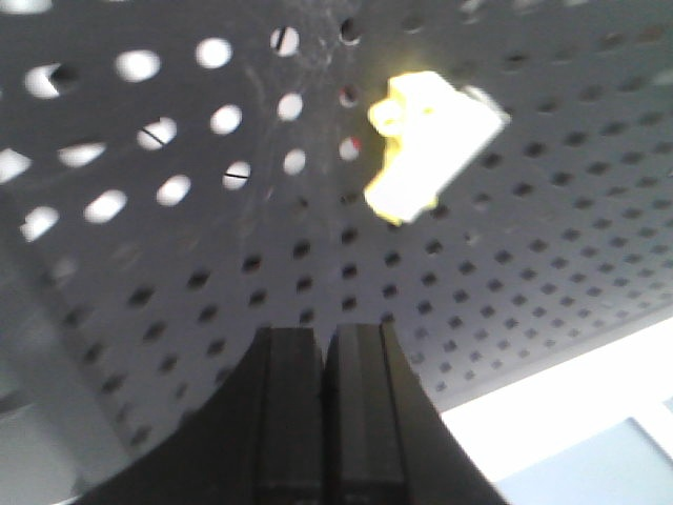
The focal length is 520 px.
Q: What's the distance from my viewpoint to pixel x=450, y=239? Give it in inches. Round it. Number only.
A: 7
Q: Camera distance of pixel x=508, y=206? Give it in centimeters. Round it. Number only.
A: 18
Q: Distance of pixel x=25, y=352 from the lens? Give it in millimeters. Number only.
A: 144
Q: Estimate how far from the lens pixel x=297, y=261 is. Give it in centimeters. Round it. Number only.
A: 16
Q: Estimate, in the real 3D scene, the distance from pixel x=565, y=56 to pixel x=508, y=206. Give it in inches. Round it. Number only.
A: 2
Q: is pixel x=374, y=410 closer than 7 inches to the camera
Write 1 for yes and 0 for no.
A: 1
